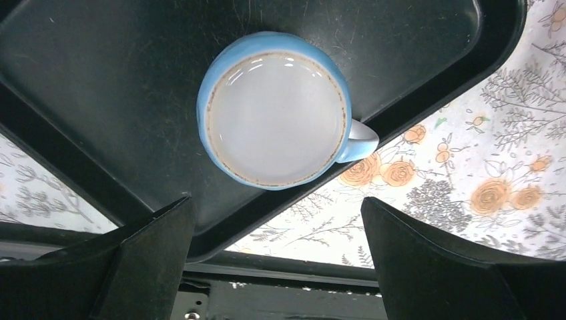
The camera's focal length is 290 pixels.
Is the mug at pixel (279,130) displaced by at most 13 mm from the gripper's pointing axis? No.
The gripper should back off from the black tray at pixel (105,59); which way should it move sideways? Right.
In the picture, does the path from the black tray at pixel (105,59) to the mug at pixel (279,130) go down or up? Down.
